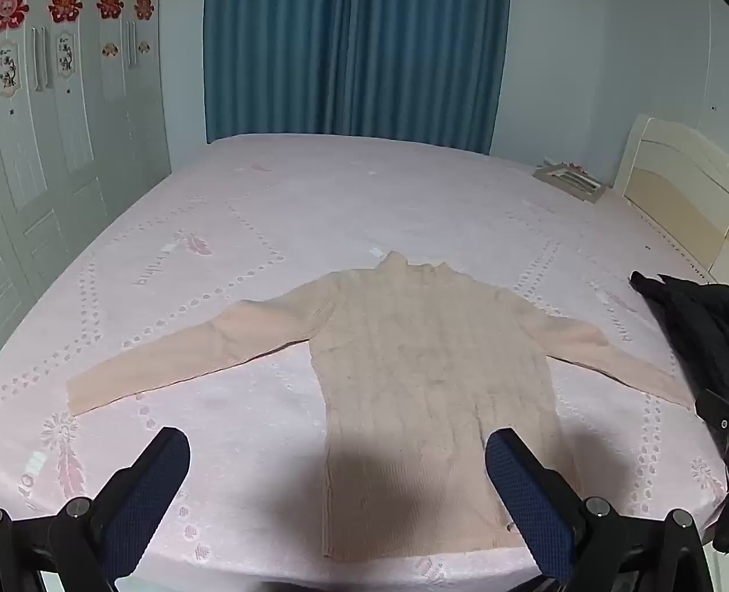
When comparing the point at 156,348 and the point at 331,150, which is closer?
the point at 156,348

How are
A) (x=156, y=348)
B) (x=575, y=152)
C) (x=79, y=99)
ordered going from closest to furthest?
(x=156, y=348) → (x=79, y=99) → (x=575, y=152)

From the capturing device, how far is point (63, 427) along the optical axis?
12.22 inches

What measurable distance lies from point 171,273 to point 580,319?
0.805m

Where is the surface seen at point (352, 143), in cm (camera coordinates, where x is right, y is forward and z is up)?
(-4.5, 147.7, 67.8)

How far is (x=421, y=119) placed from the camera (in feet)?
6.630

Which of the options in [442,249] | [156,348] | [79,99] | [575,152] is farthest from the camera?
[575,152]

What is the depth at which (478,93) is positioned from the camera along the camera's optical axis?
6.192ft

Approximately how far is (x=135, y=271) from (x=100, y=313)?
0.433 feet

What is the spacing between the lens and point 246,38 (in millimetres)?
1661

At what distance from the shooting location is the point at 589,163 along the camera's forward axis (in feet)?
6.481

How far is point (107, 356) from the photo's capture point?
42.2cm

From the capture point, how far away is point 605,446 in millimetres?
387

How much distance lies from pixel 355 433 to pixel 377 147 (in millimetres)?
1345

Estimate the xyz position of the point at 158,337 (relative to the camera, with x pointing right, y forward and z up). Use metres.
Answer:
(-0.310, 0.470, -0.057)

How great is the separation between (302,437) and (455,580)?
229mm

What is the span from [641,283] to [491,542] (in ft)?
2.699

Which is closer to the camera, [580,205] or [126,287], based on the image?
[126,287]

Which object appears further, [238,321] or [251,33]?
[251,33]

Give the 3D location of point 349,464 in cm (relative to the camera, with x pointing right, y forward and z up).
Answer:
(-1.4, 34.5, -17.6)

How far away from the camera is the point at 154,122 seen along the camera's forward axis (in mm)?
1871

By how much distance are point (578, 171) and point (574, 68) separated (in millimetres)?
785

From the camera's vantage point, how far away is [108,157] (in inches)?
57.60
